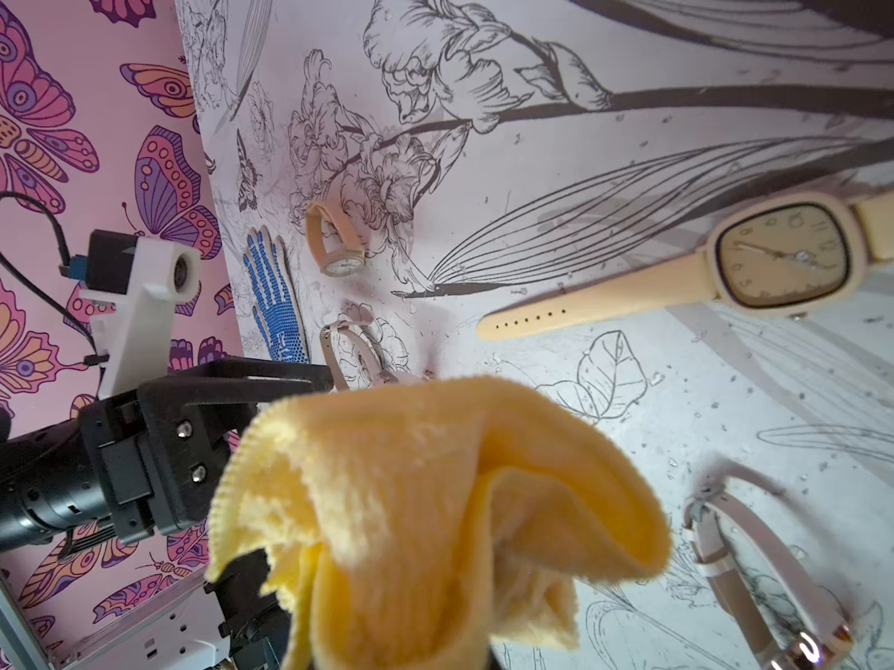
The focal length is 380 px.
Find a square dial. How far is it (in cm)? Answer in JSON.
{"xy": [781, 252], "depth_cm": 11.6}
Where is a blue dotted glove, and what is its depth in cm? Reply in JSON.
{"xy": [279, 322], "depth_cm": 45.3}
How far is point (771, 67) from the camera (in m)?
0.11
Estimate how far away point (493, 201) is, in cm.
19.5
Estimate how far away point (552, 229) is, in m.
0.17
